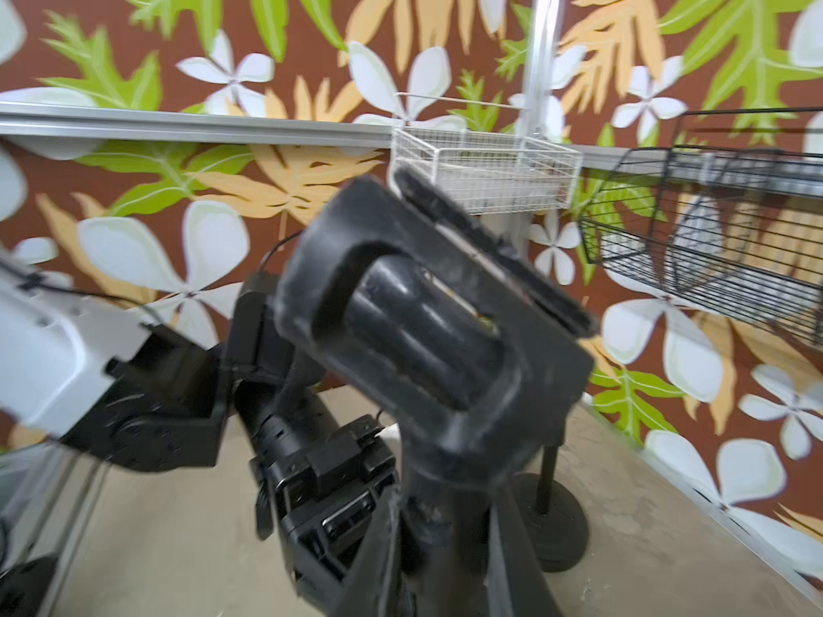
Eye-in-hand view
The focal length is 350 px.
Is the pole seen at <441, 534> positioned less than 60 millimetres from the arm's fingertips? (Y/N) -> Y
